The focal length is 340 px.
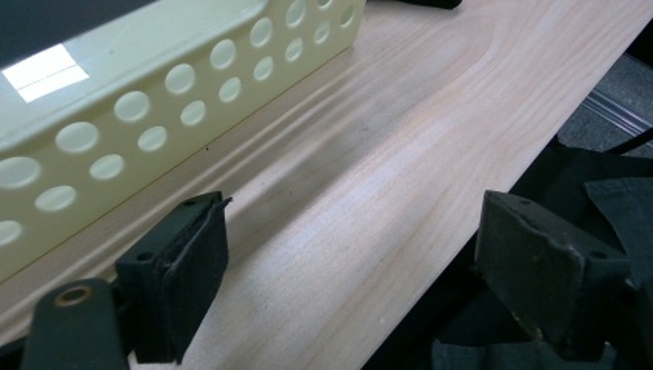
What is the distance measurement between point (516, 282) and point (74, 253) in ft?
0.421

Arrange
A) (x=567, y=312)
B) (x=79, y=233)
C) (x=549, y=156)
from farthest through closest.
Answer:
(x=549, y=156)
(x=79, y=233)
(x=567, y=312)

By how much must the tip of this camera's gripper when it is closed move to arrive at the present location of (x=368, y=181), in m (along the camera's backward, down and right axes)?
(-0.016, -0.009, 0.007)

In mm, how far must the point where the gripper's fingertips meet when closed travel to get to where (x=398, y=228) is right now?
20

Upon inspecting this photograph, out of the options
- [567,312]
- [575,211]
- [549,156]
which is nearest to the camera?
[567,312]

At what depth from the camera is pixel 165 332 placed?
6.1 cm

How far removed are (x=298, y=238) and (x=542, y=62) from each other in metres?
0.155

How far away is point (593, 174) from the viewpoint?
0.878 feet

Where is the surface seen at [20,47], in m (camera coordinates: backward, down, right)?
(-0.143, -0.060, -0.132)

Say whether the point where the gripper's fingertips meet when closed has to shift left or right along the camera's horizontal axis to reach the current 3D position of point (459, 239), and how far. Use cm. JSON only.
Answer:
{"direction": "right", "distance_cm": 3.9}

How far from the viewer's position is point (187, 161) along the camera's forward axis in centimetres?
12.6

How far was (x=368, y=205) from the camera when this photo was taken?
12.4 centimetres

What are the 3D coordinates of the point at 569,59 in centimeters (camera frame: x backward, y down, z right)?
(-17.3, -6.6, 12.6)

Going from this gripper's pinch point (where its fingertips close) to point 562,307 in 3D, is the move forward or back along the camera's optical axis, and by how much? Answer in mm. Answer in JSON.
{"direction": "back", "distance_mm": 51}

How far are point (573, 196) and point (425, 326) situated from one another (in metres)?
0.156

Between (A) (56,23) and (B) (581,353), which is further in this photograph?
(A) (56,23)

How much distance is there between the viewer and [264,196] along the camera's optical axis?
0.122 m

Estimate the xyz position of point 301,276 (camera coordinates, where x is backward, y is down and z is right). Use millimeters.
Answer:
(-111, 30, -8)

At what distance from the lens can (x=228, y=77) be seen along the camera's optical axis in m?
0.110

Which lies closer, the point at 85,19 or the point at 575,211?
the point at 85,19

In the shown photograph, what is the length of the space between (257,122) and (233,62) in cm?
3.3

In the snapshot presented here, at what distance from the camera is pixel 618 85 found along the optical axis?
1245mm

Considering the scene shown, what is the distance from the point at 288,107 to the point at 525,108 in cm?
10.9

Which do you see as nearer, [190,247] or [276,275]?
[190,247]

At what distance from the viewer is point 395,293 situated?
11.1 cm

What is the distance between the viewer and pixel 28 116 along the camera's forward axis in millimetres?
129

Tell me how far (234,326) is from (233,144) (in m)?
0.067
